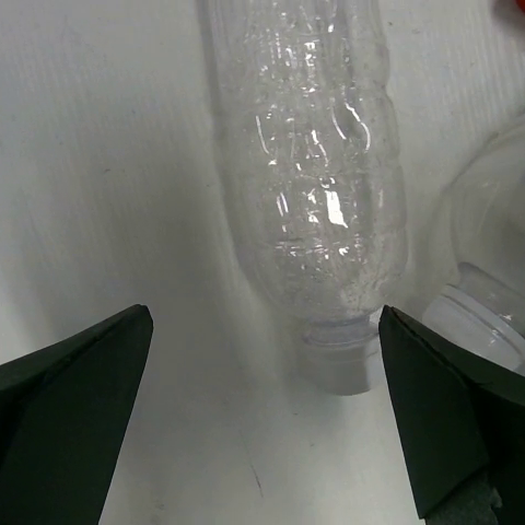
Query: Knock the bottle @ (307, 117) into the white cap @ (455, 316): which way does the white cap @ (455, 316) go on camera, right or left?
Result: Right
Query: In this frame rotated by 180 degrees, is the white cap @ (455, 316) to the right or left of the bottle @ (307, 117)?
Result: Left
